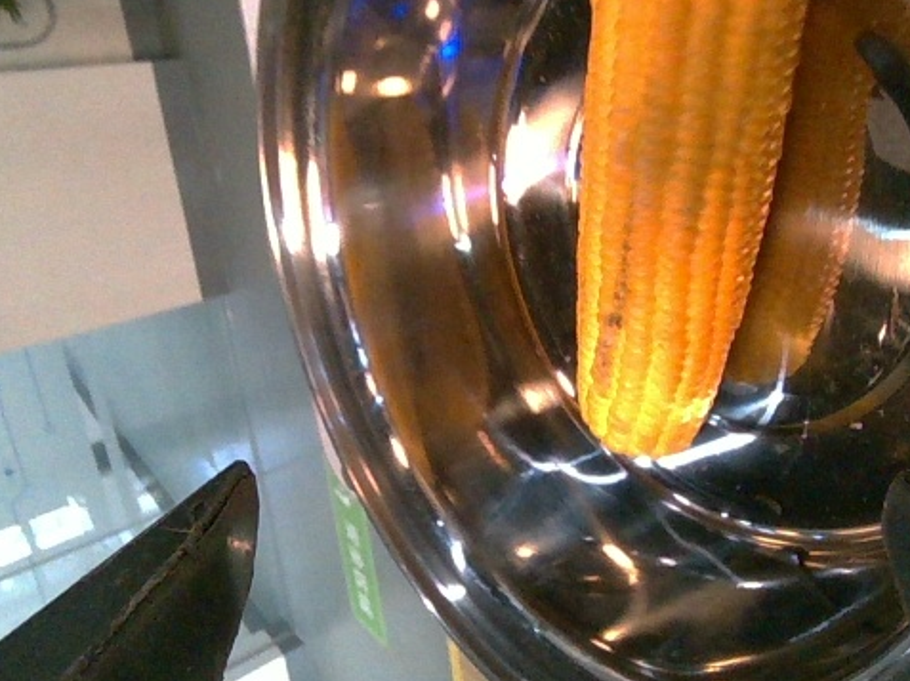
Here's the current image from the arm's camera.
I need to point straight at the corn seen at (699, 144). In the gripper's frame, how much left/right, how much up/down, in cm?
Go 3 cm right and 2 cm up.
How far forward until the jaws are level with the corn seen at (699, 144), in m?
The corn seen at (699, 144) is 0.09 m ahead.
